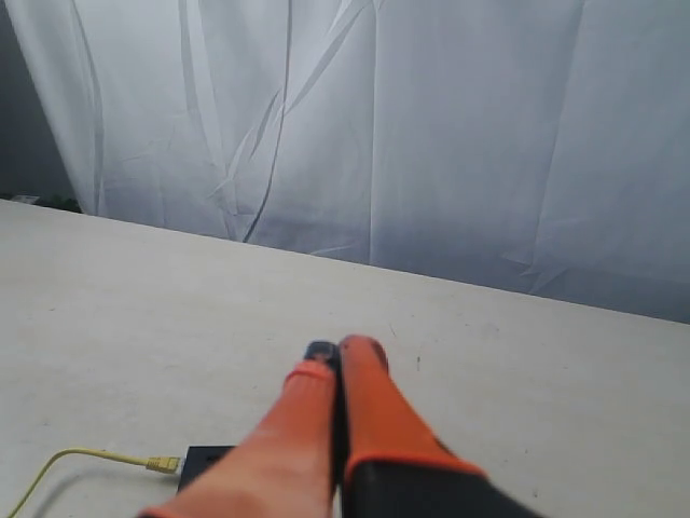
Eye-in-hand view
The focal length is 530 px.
Operator: nearer the camera? point (219, 113) or point (66, 305)
Use a full sentence.
Robot: Of point (219, 113) and point (66, 305), the camera is closer to point (66, 305).
Operator: nearer the camera? point (673, 174) or point (183, 163)
Use a full sentence.
Robot: Of point (673, 174) and point (183, 163), the camera is closer to point (673, 174).
Operator: nearer the camera? point (301, 230) or point (688, 328)
Use a full sentence.
Robot: Of point (301, 230) and point (688, 328), the camera is closer to point (688, 328).
Operator: How far back from the lens is point (212, 490)? Use a full sentence.
Robot: Point (212, 490) is at a depth of 0.063 metres.
Operator: Estimate the true distance between point (183, 163) and point (673, 174). Use a full sentence.
Robot: In the real scene, point (183, 163) and point (673, 174) are separated by 0.722 metres, point to point.
Operator: If you stretched a string from point (212, 490) straight to point (688, 328), how long would it be? Use a full sentence.
Robot: The distance of point (212, 490) from point (688, 328) is about 0.751 metres.
